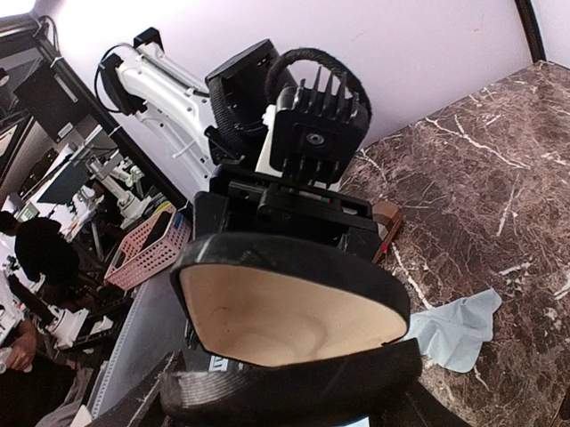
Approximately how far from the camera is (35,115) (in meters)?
0.677

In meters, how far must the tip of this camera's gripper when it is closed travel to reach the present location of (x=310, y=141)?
0.088

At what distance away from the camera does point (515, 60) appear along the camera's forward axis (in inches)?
20.13

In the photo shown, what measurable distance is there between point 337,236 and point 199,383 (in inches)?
5.05

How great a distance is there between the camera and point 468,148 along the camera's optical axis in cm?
44.1

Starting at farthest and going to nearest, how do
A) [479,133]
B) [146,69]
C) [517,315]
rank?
[479,133] > [146,69] > [517,315]

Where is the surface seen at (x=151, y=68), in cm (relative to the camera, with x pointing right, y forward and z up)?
(-15.1, 32.1, 17.6)

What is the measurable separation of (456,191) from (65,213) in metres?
3.892

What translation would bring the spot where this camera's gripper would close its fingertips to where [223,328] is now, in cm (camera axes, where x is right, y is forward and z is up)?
(-2.0, 1.3, 1.0)

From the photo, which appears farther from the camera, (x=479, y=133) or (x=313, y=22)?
(x=313, y=22)

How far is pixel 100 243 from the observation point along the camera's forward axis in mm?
3268

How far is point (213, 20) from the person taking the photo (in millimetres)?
541

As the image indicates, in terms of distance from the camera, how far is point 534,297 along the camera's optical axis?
22.8 cm

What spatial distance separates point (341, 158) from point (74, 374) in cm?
117.3

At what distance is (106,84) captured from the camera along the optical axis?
348mm

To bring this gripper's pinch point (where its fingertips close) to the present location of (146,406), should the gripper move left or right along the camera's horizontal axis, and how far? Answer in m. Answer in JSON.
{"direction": "left", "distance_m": 0.033}

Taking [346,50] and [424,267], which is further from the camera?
[346,50]

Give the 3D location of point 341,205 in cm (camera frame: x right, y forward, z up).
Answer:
(3.9, 18.2, 0.6)

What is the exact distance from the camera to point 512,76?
487mm

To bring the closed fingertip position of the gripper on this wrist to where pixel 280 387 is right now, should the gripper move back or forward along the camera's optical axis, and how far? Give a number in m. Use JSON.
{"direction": "back", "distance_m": 0.033}

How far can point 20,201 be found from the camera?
261.4 cm

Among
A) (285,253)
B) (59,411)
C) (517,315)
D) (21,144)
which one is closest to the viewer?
(285,253)

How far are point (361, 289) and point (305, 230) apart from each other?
0.336ft

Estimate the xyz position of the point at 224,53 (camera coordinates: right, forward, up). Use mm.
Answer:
(-110, 584, 342)

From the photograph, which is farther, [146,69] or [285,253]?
[146,69]

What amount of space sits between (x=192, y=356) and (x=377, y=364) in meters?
0.485

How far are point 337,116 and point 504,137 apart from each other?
0.470 m
